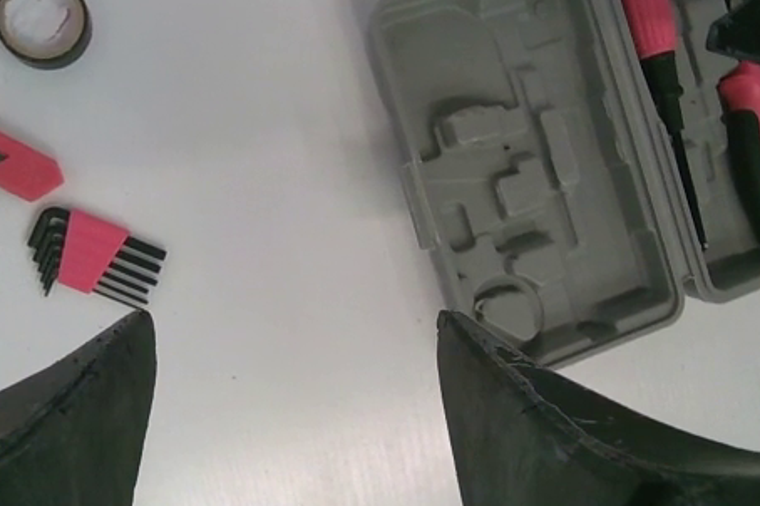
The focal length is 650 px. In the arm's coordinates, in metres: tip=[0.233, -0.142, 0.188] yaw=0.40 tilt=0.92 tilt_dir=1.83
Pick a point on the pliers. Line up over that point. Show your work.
Pliers: at (755, 89)
Where the gripper would land: (238, 299)
Error right in the image ~ 0.278 m
Error up in the image ~ 0.109 m
Image right, in the arm's axes = (cos(yaw), sin(yaw)) = (cos(0.40), sin(0.40)) = (0.921, 0.389)
Image up, in the arm's axes = (-sin(yaw), cos(yaw)) = (-0.389, 0.921)
Move = error right * image right + error up * image up = 0.278 * (0.921, 0.389) + 0.109 * (-0.389, 0.921) = (0.214, 0.209) m
New position = tip + move = (0.233, -0.142) + (0.214, 0.209) = (0.447, 0.067) m
Length of the move = sqrt(0.214**2 + 0.209**2) = 0.299 m
Lined up before the move (within 0.02 m)? 0.299 >= 0.02, so no
